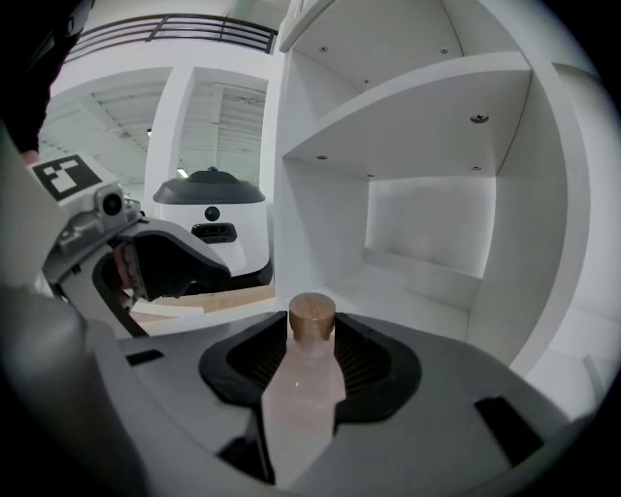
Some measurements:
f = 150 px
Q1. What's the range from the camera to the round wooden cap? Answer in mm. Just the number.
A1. 86

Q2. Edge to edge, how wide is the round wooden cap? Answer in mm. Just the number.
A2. 29

